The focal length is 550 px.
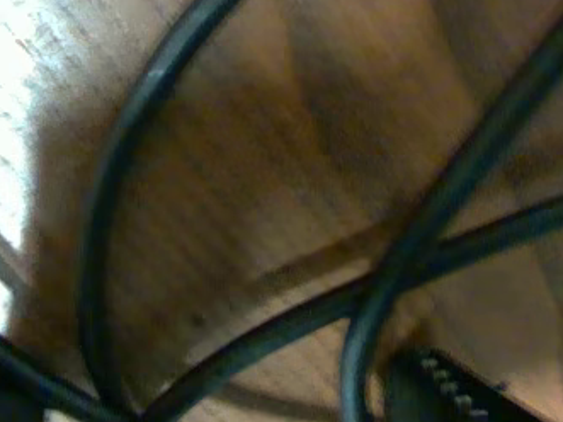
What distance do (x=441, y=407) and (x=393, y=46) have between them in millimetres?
48

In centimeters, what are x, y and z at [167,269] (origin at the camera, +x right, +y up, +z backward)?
(-1.8, -0.9, -8.3)

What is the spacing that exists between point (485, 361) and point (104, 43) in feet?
0.260

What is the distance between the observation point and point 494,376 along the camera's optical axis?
0.101 meters

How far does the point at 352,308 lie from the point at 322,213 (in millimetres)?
17

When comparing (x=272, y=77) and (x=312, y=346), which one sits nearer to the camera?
(x=272, y=77)

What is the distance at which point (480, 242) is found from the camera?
85 mm

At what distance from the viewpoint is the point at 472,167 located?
0.079 meters

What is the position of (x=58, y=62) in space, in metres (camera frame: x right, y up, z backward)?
(-0.028, 0.019, -0.066)

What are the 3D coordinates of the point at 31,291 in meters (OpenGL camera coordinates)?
(-0.039, -0.013, -0.082)

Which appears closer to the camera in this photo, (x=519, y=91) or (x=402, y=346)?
(x=519, y=91)

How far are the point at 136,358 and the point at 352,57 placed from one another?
5.9 cm

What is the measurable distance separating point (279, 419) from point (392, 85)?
0.062m

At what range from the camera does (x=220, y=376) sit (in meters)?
0.091

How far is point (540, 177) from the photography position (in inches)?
3.22

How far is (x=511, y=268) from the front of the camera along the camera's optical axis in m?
0.089

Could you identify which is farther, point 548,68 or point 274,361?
point 274,361

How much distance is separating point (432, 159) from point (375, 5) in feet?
0.075

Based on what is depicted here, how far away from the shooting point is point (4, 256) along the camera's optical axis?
0.259 feet

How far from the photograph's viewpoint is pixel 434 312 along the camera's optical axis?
0.303 feet

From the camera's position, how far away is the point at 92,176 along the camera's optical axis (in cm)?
7.4
